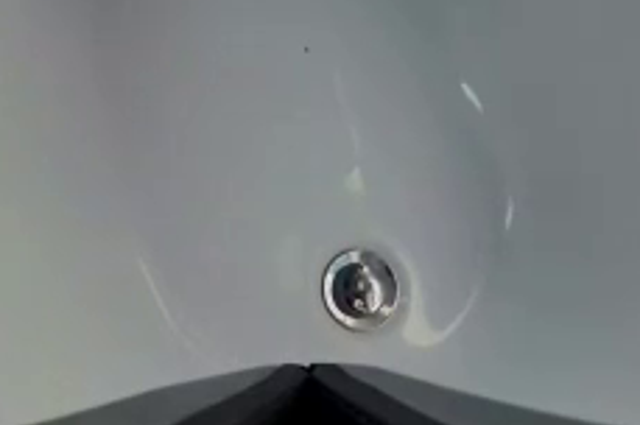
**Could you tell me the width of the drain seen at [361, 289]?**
66 millimeters

